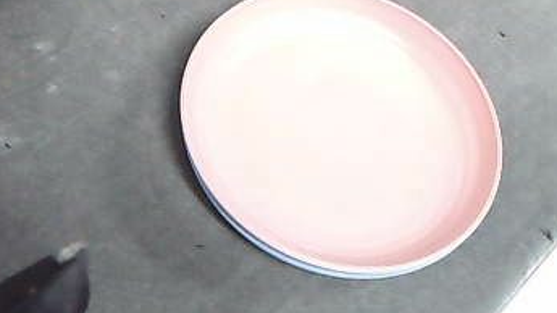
Moving straight along its axis, the tool tip reaches the level of the pink plate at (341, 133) after 32.4 cm.
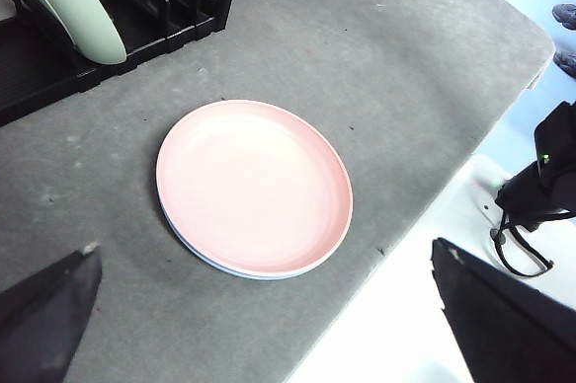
Moving straight along its axis, the tool tip reaches the level of the pink plate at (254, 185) after 32.5 cm.
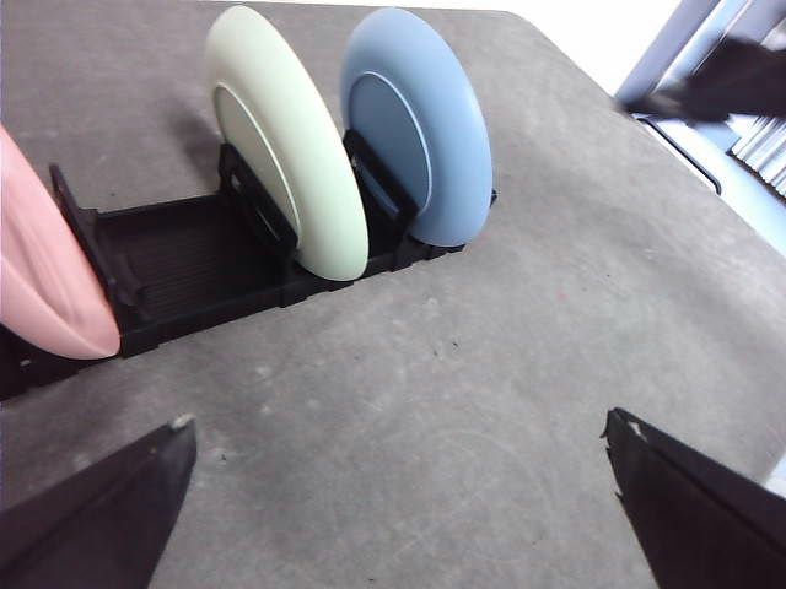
Moving straight along its axis, the tool tip reaches the level of the blue plate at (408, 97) after 31.2 cm.
